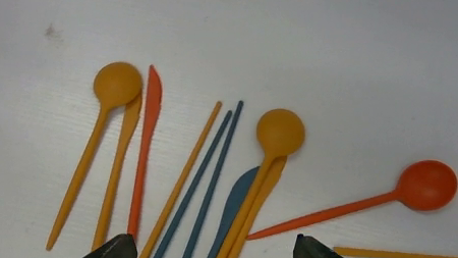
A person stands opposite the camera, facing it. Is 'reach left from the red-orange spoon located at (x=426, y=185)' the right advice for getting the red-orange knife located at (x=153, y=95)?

no

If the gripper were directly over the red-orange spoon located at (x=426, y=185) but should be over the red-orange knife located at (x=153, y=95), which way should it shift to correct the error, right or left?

left

